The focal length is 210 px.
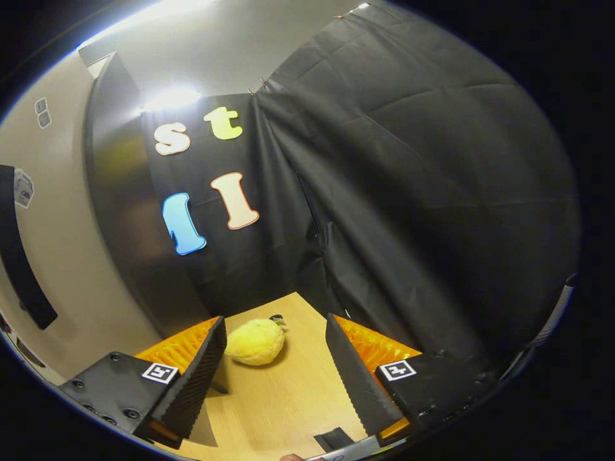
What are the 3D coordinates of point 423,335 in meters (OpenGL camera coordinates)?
(0.443, -0.420, -0.568)

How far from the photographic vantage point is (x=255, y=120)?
1.09 m

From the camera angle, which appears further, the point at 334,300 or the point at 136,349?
the point at 334,300

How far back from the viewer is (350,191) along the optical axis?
0.78 m

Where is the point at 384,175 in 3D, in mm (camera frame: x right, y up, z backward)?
(252, 198, -605)

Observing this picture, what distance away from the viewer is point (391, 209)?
24.96 inches

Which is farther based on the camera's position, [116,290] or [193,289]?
[193,289]

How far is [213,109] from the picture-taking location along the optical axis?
3.056 ft

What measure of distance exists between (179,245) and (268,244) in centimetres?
45.1

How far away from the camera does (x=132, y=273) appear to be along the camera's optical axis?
0.737ft

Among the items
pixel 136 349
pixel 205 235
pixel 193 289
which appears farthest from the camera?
pixel 205 235

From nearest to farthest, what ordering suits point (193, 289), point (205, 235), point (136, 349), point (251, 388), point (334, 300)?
point (136, 349) → point (251, 388) → point (193, 289) → point (205, 235) → point (334, 300)

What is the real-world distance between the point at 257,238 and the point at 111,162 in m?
0.81

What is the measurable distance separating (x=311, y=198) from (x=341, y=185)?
22.4cm

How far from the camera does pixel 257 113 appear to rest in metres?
1.09

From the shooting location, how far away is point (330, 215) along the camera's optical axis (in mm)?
926

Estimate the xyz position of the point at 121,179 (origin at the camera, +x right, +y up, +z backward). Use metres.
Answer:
(-0.348, 0.117, -0.259)

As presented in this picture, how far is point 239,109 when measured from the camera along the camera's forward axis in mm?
1040

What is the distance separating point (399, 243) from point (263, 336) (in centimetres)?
53.0

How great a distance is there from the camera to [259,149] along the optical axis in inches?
42.46

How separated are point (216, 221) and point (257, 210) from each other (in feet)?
0.75

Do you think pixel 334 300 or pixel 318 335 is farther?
pixel 334 300

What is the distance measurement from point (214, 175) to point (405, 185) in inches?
33.11
